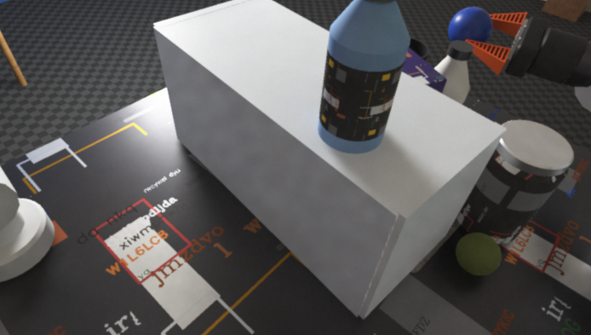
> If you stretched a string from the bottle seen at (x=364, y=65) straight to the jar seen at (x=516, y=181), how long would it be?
26.2 cm
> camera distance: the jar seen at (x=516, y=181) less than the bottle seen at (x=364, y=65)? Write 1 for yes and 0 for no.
0
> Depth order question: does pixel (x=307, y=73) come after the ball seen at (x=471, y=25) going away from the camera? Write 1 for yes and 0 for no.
0
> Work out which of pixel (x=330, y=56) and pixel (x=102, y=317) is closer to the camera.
Pixel (x=330, y=56)
